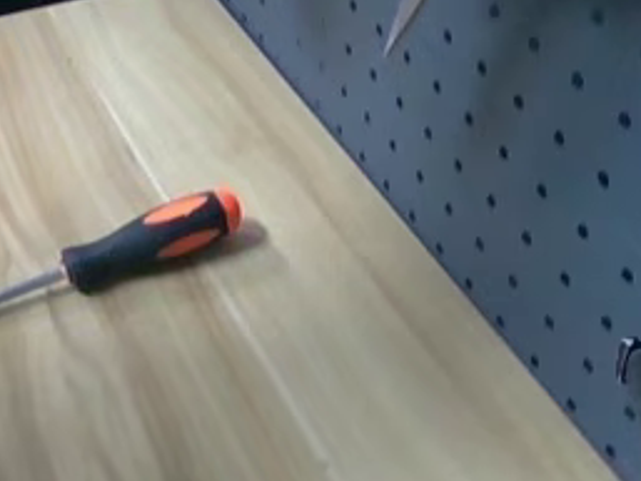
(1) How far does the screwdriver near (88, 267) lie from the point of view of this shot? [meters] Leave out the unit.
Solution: 0.433
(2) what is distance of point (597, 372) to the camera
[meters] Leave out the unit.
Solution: 0.378
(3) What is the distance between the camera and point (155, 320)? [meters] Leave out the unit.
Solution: 0.429
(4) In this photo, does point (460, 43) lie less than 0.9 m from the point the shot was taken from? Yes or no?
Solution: Yes
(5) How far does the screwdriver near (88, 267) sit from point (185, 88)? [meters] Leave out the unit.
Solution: 0.160
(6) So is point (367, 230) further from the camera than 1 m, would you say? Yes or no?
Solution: No
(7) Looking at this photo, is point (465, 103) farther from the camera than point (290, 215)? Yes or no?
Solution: No
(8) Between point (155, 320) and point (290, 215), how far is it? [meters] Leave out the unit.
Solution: 0.090
